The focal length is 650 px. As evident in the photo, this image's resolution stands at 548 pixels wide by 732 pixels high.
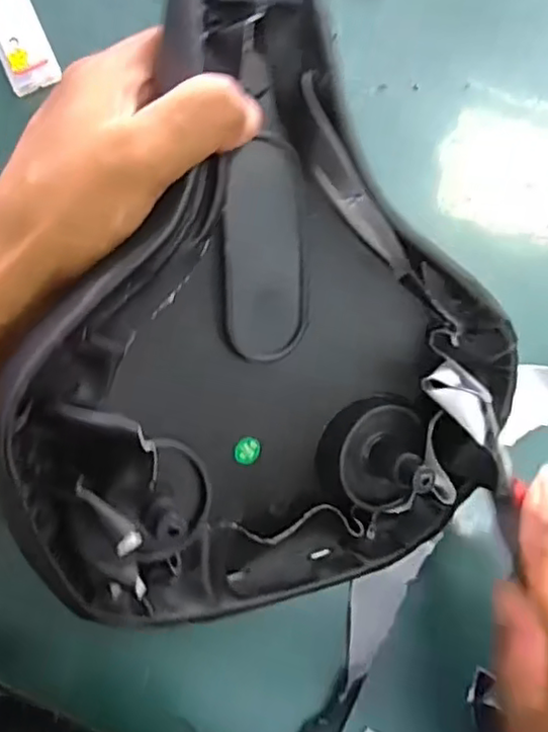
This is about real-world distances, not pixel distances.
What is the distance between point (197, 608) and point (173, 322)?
0.352 ft

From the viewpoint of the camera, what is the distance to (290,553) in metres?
0.271

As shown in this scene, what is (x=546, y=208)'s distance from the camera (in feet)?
1.087

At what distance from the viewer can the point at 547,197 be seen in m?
0.331

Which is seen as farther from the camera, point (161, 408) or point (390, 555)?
point (390, 555)

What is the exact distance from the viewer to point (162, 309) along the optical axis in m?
0.205

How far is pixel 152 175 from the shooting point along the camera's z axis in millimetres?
179

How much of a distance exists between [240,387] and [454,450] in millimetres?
79

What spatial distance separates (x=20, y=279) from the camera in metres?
0.185

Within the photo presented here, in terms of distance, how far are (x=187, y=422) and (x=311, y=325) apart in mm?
55

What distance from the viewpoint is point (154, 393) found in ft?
0.705

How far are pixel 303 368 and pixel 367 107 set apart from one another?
0.507 ft

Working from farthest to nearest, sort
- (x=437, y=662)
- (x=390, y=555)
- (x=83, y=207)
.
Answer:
(x=437, y=662), (x=390, y=555), (x=83, y=207)

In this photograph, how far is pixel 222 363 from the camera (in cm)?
22.6

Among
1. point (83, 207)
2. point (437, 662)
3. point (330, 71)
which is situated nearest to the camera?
point (83, 207)

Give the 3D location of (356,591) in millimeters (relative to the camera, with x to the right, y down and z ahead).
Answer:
(32, 93, 306)

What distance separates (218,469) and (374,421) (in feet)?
0.197

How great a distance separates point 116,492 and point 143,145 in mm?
105

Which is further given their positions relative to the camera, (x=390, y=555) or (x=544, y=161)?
(x=544, y=161)

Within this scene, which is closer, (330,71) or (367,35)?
(330,71)

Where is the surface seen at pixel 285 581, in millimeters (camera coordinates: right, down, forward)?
(2, 80, 268)

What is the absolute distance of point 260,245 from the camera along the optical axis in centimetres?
22.1

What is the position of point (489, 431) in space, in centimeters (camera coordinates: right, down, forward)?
(7.3, 2.1, 25.1)
